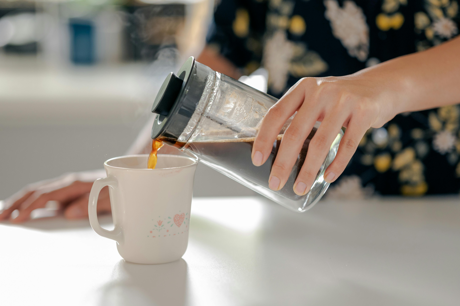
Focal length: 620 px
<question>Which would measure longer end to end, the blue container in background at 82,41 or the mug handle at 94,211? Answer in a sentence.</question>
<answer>That would be the blue container in background.</answer>
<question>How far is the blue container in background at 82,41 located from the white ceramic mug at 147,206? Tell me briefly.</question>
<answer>Looks like 1.388 meters.</answer>
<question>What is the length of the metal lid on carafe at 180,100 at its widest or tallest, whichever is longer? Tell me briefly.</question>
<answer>around 0.074 meters</answer>
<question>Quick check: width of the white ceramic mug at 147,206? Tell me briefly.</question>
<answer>About 0.092 meters, judging by the image.</answer>
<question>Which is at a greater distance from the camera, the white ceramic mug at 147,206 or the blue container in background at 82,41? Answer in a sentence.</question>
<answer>I think the blue container in background.</answer>
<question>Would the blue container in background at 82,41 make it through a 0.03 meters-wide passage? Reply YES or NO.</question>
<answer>NO</answer>
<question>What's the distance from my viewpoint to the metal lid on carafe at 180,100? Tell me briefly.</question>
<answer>0.518 meters from the camera.</answer>
